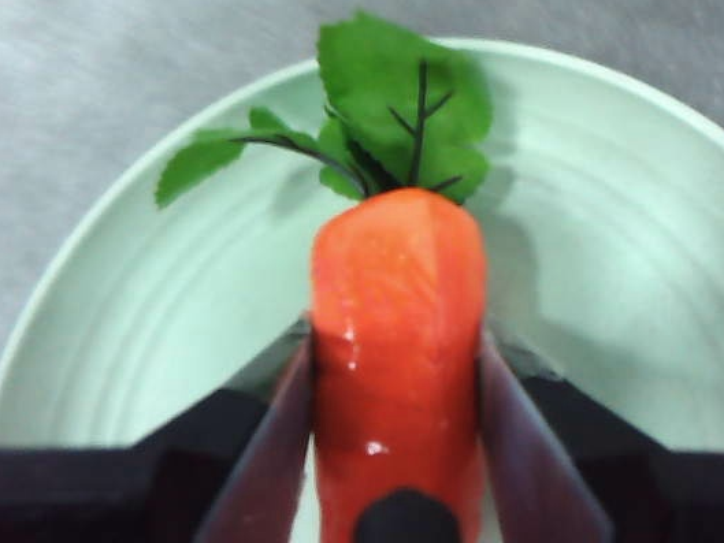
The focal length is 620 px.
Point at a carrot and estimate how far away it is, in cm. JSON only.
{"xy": [400, 261], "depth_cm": 11.8}
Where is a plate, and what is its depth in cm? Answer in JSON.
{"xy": [657, 259], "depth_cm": 14.6}
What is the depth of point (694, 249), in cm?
14.4
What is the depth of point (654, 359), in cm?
13.8
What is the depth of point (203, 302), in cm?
18.0
